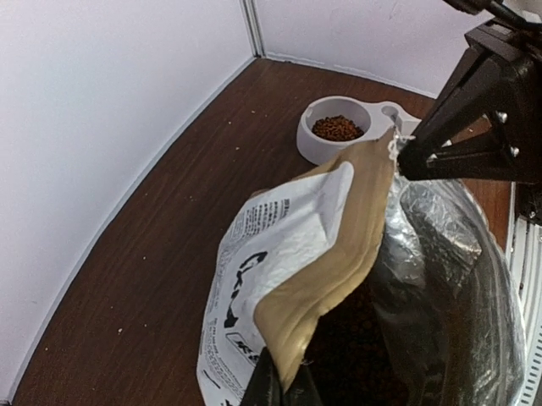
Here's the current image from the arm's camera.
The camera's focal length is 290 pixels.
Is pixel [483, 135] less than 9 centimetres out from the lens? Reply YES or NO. NO.
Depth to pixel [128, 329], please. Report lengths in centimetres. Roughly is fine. Pixel [128, 329] sits about 41 centimetres away.
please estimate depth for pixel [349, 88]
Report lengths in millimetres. Depth: 618 millimetres.
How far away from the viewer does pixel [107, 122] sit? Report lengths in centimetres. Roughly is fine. The camera is 47 centimetres from pixel [107, 122].
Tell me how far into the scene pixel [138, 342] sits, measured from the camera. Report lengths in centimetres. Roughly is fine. Maybe 40 centimetres.
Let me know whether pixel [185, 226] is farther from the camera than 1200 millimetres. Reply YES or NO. NO.
